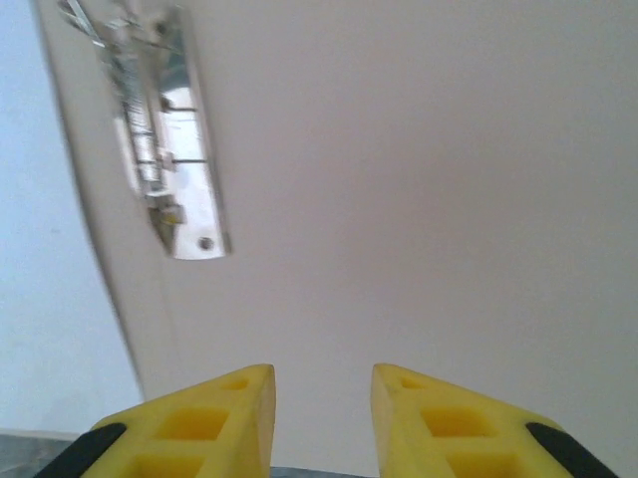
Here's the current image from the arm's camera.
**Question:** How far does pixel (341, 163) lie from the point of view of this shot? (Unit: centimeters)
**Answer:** 14.6 centimeters.

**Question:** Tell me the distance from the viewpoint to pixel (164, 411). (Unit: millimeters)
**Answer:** 68 millimeters.

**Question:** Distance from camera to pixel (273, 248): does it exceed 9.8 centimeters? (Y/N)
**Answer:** Y.

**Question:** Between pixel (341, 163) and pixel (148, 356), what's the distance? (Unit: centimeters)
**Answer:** 14.0 centimeters.

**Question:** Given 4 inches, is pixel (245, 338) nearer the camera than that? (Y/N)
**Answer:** N.

